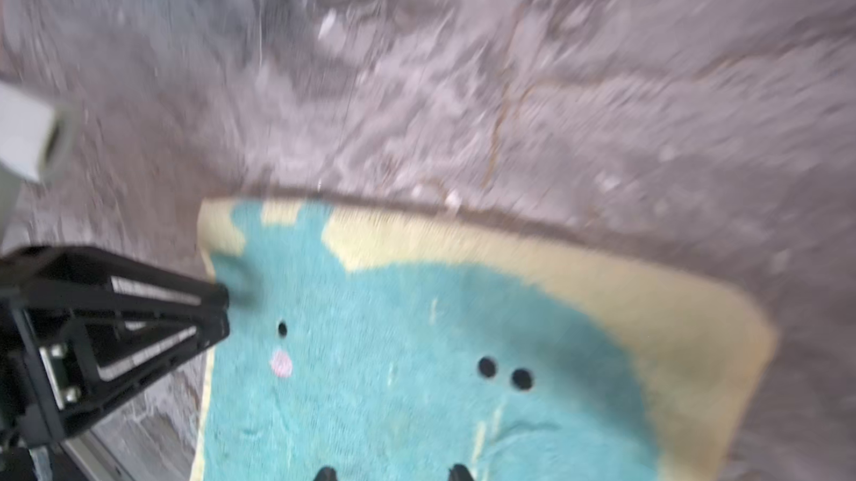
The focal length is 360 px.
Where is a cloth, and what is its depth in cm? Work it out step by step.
Pixel: (425, 346)
Endpoints: (202, 401), (726, 447)
Span in the image = sqrt((726 - 202)^2 + (447 - 401)^2) = 526 px
True span ≈ 26.4 cm
Depth = focal length * true span / span in the image = 360 * 26.4 / 526 = 18.1 cm
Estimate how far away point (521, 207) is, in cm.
14.7
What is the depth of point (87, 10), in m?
0.31
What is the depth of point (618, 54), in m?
0.13
